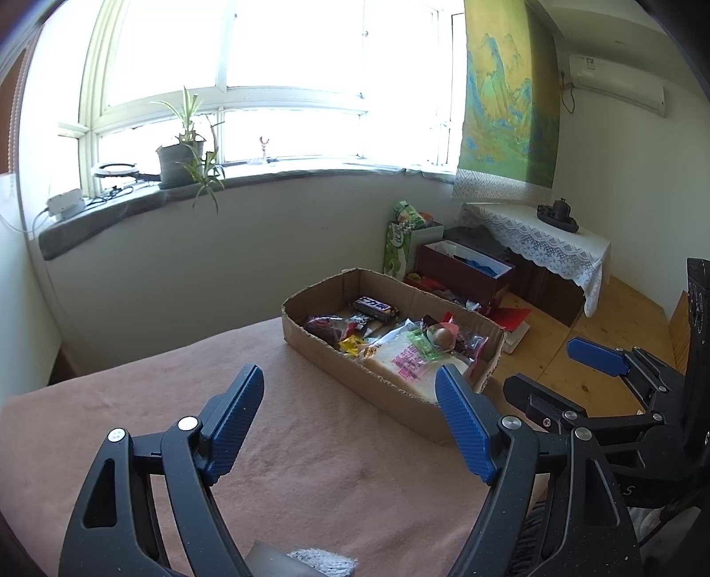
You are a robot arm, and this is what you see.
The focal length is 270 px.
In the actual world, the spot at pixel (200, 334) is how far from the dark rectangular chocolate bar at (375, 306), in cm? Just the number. 60.6
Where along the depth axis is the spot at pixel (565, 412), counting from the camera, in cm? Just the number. 8.8
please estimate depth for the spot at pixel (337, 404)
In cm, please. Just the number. 29.0
